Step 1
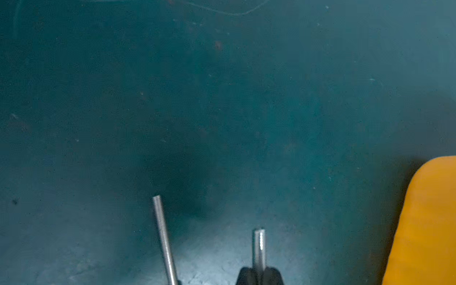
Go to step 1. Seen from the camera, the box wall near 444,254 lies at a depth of 12.5 cm.
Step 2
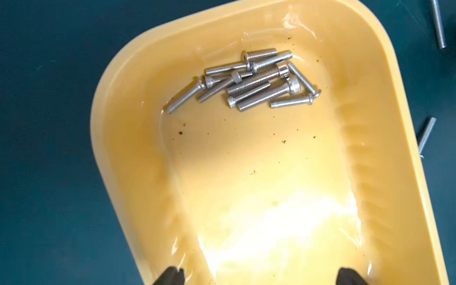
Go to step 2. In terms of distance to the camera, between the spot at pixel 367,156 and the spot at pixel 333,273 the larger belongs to the spot at pixel 333,273.
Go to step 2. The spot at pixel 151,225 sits 14.8 cm from the camera.
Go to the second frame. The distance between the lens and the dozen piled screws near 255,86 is 18.1 cm.
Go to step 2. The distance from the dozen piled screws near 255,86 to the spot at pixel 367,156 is 9.6 cm.
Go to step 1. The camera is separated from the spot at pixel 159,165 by 13.5 cm.
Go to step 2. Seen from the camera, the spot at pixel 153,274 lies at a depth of 13.2 cm.
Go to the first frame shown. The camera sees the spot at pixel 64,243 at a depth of 12.5 cm.
